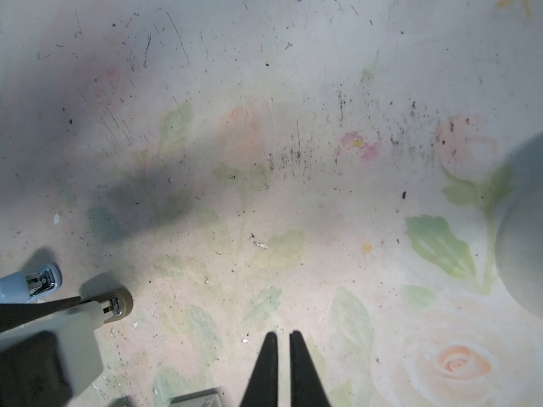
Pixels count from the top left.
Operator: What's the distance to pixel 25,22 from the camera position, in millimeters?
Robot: About 261mm.
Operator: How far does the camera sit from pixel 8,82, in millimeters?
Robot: About 270mm.
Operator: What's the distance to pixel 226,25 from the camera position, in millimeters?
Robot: About 196mm.
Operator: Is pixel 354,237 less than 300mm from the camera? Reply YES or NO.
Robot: YES.
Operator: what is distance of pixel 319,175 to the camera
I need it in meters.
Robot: About 0.175m.
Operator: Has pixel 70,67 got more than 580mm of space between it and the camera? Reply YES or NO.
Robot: NO.
